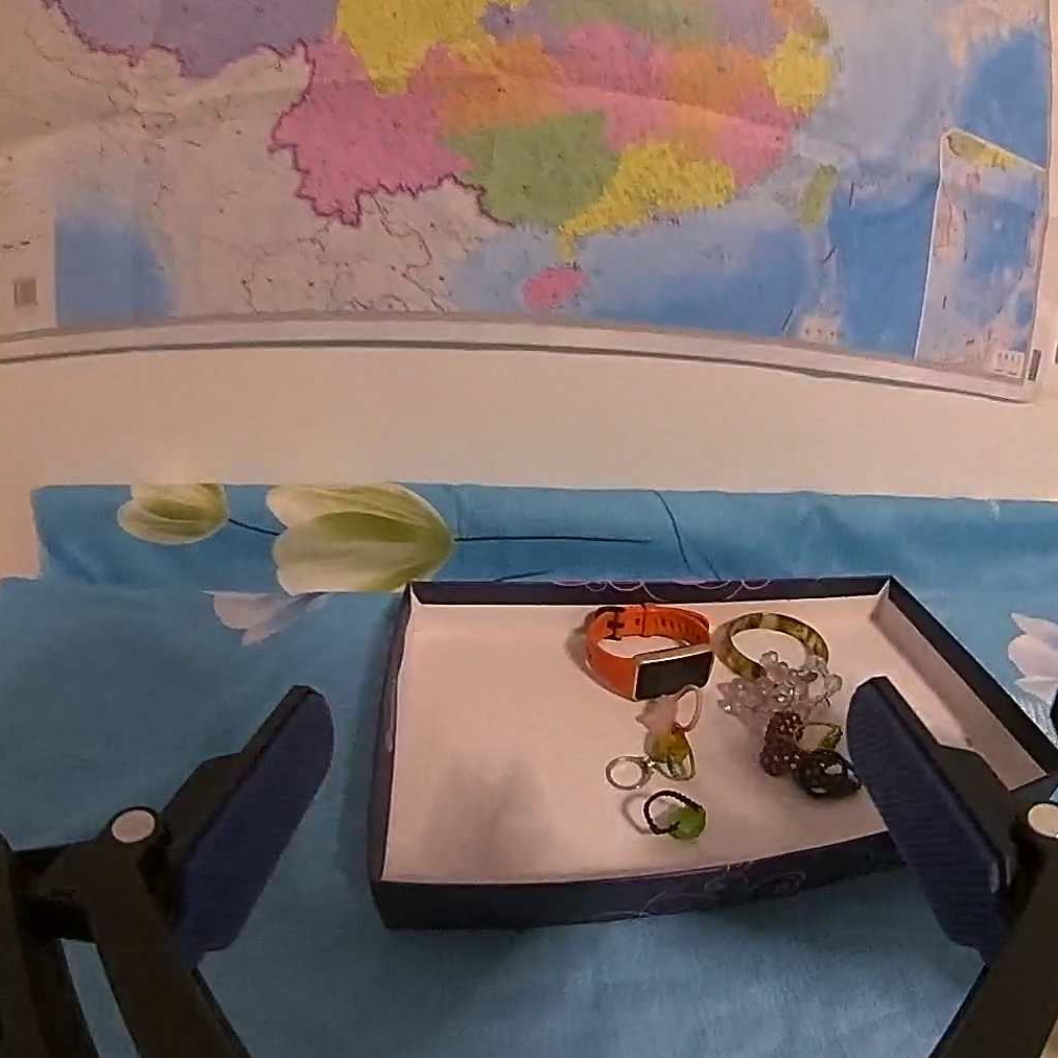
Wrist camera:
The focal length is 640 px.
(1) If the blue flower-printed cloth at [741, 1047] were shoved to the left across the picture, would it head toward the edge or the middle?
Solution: the middle
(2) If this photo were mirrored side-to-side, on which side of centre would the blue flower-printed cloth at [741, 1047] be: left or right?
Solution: left
